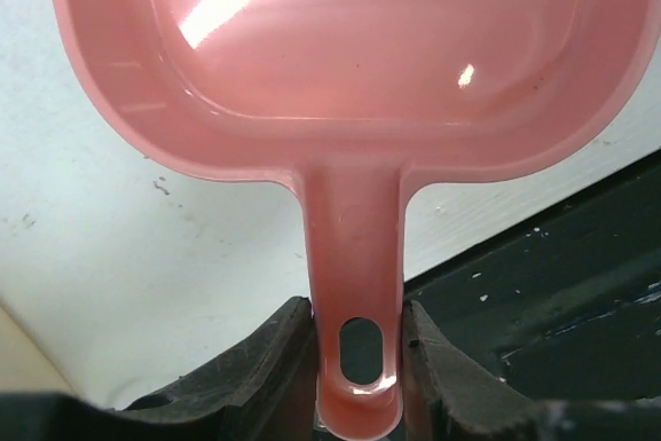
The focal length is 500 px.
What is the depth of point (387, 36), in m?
0.14
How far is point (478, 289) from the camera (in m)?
0.25
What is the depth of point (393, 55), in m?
0.14
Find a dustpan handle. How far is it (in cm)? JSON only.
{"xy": [351, 195], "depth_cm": 12.4}
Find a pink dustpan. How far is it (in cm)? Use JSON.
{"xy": [354, 86], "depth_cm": 14.4}
